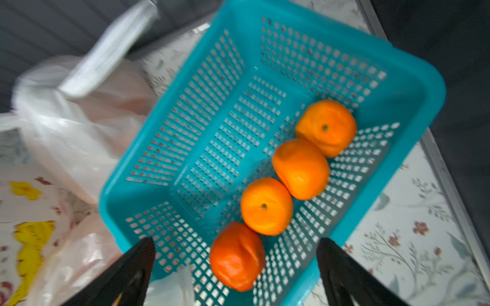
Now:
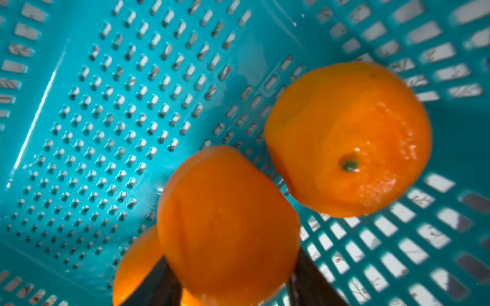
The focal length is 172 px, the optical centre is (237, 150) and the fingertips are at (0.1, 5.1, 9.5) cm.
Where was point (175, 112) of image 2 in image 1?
[258, 130]
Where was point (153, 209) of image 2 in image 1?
[246, 176]
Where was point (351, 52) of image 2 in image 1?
[323, 97]
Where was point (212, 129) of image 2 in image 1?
[274, 135]
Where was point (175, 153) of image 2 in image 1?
[257, 148]
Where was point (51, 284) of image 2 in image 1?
[191, 222]
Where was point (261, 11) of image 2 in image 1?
[290, 92]
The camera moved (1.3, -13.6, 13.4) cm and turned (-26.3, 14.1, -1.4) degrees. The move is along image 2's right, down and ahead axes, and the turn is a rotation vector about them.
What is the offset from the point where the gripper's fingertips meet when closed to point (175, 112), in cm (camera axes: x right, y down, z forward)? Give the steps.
In image 1: (258, 130)
Lens distortion: small
Without the rotation = (258, 130) rotated by (26.3, -14.1, 1.4) degrees = (216, 38)
Disparity in y = 38 − 112 = -74 px
Pixels from centre = 38 − 150 = -112 px
Depth = (focal length × move down − pixels from centre × move ahead) / disparity = (172 × (-13.6) − (-112) × 13.4) / (-74) = (-2339.2 − (-1500.8)) / (-74) = -838.4 / (-74) = 11.3 cm
Right of the camera = (x − centre x) × depth / focal length = (175 − 237) × 11.3 / 172 = -4.1 cm
Down from the camera = (y − centre y) × depth / focal length = (112 − 150) × 11.3 / 172 = -2.5 cm
Offset = (right, down, depth) − fingertips = (-4.1, -2.5, 11.3) − (0.1, 5.1, 9.5) = (-4.2, -7.6, 1.8) cm
Between the fingers? no
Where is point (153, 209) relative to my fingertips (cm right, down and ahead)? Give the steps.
In image 1: (246, 176)
Lens distortion: small
Without the rotation = (246, 176) rotated by (26.3, -14.1, 1.4) degrees = (202, 94)
Disparity in y = 94 − 209 = -115 px
Pixels from centre = 94 − 150 = -56 px
Depth = (focal length × move down − pixels from centre × move ahead) / disparity = (172 × (-13.6) − (-56) × 13.4) / (-115) = (-2339.2 − (-750.4)) / (-115) = -1588.8 / (-115) = 13.8 cm
Right of the camera ≈ -6.7 cm
Down from the camera ≈ 4.5 cm
Offset = (right, down, depth) − fingertips = (-6.7, 4.5, 13.8) − (0.1, 5.1, 9.5) = (-6.8, -0.6, 4.3) cm
Between the fingers? no
